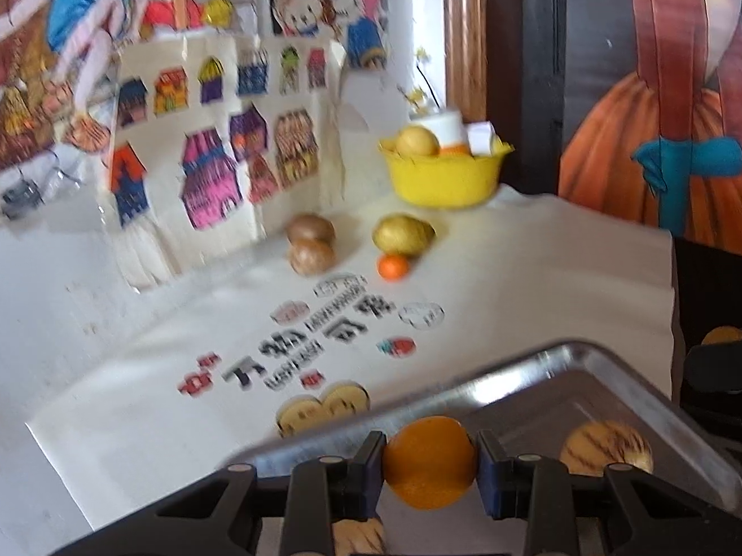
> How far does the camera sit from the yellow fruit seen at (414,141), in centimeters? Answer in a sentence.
The estimated depth of the yellow fruit seen at (414,141) from the camera is 54.0 centimeters.
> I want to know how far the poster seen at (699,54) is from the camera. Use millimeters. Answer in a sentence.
The poster seen at (699,54) lies at roughly 563 millimeters from the camera.
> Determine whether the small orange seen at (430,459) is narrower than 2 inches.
Yes
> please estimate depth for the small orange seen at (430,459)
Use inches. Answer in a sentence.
In this image, the depth of the small orange seen at (430,459) is roughly 5.2 inches.
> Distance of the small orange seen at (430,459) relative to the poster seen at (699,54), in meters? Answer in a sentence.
In the real scene, the poster seen at (699,54) and the small orange seen at (430,459) are separated by 0.931 meters, point to point.
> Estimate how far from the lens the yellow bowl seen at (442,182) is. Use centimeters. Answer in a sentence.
The yellow bowl seen at (442,182) is at a depth of 58.3 centimeters.
